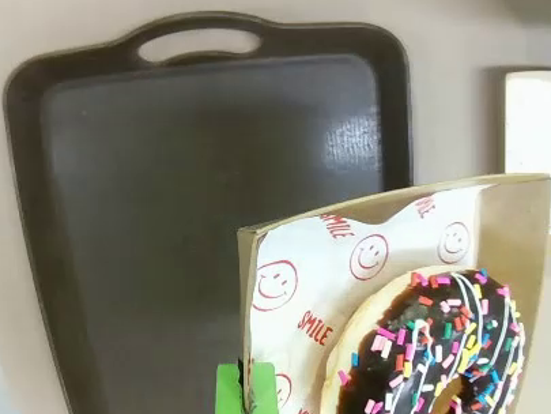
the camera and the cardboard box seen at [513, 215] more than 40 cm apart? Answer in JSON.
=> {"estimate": false}
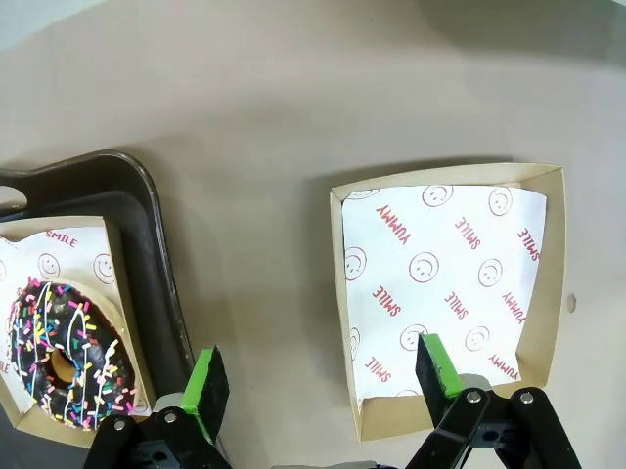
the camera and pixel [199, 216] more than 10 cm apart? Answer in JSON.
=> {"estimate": true}
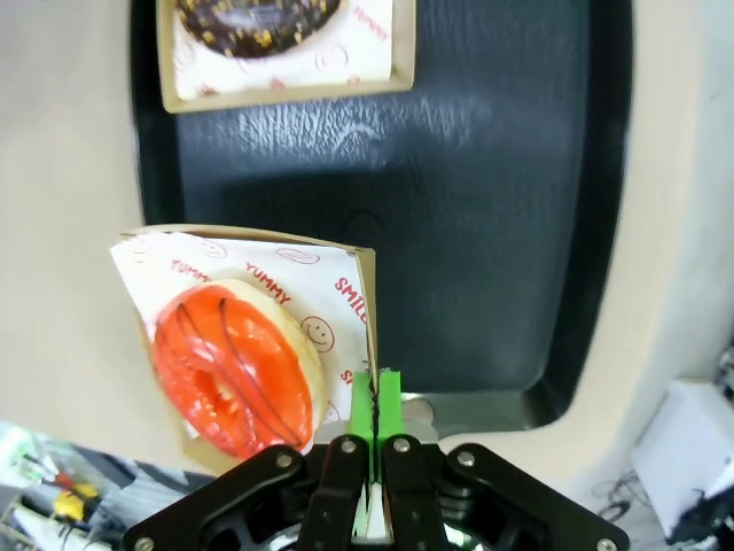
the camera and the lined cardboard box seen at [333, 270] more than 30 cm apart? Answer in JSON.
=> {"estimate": false}
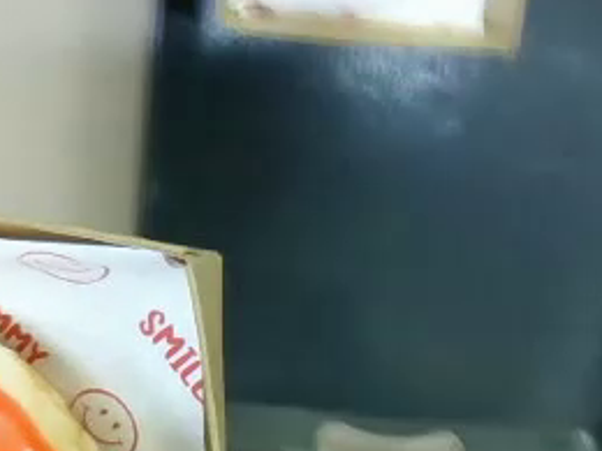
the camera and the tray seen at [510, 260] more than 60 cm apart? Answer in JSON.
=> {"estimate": false}
